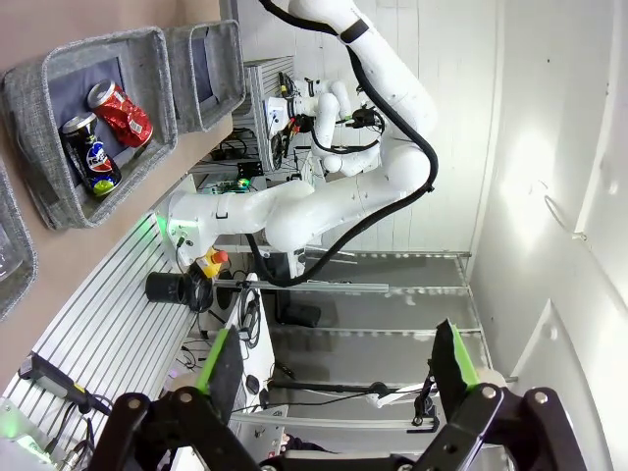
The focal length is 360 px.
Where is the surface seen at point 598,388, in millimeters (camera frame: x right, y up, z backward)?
(1590, -835, -1437)

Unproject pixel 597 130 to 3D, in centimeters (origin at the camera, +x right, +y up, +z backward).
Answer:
(158.7, 63.5, -150.3)

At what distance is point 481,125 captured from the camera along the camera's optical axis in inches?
124.16

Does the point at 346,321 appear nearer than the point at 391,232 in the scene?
Yes

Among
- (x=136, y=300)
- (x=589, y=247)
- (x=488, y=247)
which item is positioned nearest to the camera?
(x=136, y=300)

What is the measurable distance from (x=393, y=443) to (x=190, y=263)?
7.270 feet

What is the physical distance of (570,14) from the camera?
1.494 m

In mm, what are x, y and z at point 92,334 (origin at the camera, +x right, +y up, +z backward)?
(-471, -193, -618)

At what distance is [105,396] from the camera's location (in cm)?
63.0

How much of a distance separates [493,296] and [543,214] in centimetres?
125.3

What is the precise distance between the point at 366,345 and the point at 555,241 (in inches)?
78.00

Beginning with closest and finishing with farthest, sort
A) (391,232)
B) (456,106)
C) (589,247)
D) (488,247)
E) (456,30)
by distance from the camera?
(589,247) < (456,30) < (456,106) < (488,247) < (391,232)

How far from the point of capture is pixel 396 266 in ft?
13.598

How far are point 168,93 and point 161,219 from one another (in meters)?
0.440

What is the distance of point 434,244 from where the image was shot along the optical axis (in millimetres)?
4017

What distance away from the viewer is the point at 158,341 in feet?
2.846

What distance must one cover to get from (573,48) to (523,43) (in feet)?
2.619

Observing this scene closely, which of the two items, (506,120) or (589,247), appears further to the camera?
(506,120)

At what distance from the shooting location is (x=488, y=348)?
10.581ft

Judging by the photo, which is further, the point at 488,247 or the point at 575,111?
the point at 488,247

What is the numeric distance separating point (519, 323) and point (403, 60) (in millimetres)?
2583

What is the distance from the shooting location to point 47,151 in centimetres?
28.9

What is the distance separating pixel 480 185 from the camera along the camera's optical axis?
349.9 cm
